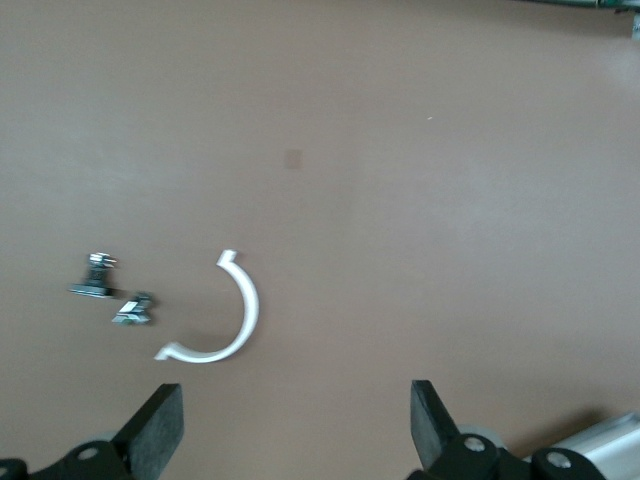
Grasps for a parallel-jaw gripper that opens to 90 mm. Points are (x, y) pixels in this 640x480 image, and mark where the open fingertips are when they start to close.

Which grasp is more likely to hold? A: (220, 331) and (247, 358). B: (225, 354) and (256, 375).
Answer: A

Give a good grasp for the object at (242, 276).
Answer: [[233, 329], [253, 342]]

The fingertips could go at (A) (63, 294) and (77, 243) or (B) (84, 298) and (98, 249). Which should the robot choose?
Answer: B

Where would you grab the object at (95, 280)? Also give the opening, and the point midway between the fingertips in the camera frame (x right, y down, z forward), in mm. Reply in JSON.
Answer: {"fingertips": [[91, 302], [96, 245]], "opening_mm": 88, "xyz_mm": [-352, 46, 590]}

